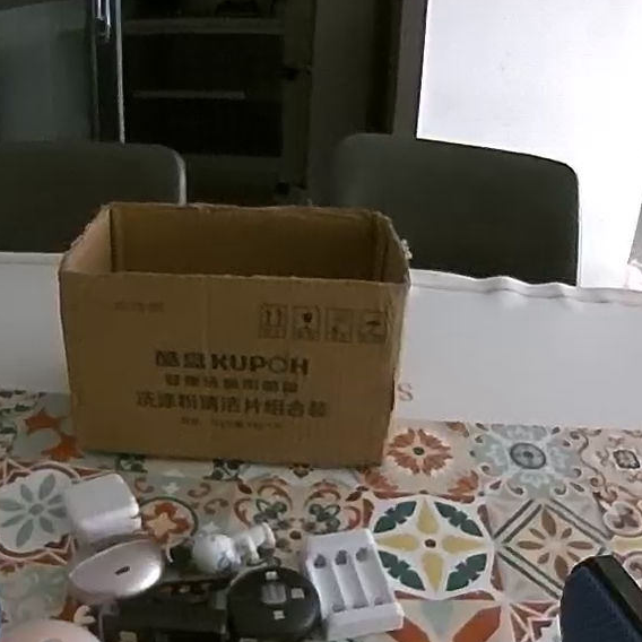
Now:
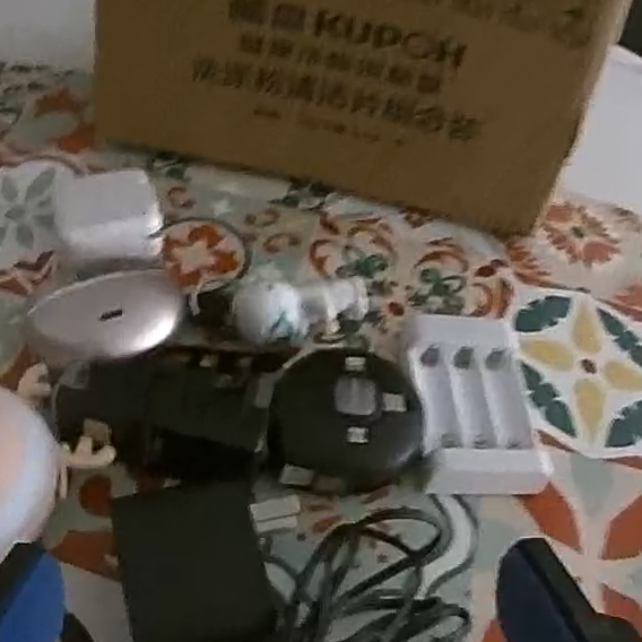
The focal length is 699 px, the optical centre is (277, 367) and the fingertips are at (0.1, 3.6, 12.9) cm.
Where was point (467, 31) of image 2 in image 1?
[306, 350]
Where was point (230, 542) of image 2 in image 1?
out of view
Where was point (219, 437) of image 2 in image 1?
[200, 628]
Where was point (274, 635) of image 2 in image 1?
out of view
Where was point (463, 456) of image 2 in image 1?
[347, 615]
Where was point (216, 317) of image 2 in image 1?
[183, 562]
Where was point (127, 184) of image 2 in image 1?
[110, 484]
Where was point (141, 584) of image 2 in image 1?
out of view
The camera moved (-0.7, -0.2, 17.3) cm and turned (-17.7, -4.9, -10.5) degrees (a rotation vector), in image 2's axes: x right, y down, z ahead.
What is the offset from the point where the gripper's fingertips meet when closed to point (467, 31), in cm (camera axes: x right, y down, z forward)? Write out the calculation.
Same point in image 1: (306, 350)
Lens distortion: too large to triangulate
Depth by eye ≈ 25.2 cm
Right of the camera ≈ 7.7 cm
Down from the camera ≈ -13.6 cm
Offset = (right, down, depth) - fingertips = (7.7, -13.6, 25.2) - (0.1, 3.6, 12.9) = (7.6, -17.2, 12.3) cm
Between the fingers? no
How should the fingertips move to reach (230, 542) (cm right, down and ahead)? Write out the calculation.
Same point in image 1: out of view, so can't triangulate
Depth by eye ≈ 19.3 cm
Right of the camera = (x - centre x) * depth / focal length = (230 - 277) * 19.3 / 699 = -1.3 cm
Down from the camera = (y - centre y) * depth / focal length = (542 - 367) * 19.3 / 699 = 4.8 cm
Offset = (right, down, depth) - fingertips = (-1.3, 4.8, 19.3) - (0.1, 3.6, 12.9) = (-1.4, 1.2, 6.4) cm
Between the fingers? no
